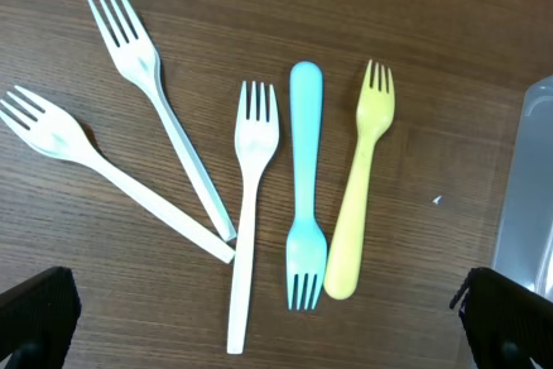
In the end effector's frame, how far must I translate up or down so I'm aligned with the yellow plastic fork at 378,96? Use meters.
The gripper should go 0.020 m down.

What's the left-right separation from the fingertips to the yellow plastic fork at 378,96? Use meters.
Something like 0.070 m to the right.

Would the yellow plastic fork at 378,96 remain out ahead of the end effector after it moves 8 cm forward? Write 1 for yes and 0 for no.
1

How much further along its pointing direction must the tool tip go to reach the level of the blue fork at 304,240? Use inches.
5.0 in along the approach axis.

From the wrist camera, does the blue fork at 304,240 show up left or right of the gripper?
From what I can see, right.

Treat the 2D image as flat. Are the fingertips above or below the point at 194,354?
In the 2D image, the fingertips are above the point at 194,354.

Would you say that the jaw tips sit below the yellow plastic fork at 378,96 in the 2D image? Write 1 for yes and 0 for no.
1.

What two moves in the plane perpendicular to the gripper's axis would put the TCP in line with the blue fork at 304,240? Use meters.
It's 0.020 m to the right and 0.092 m down in the gripper's frame.

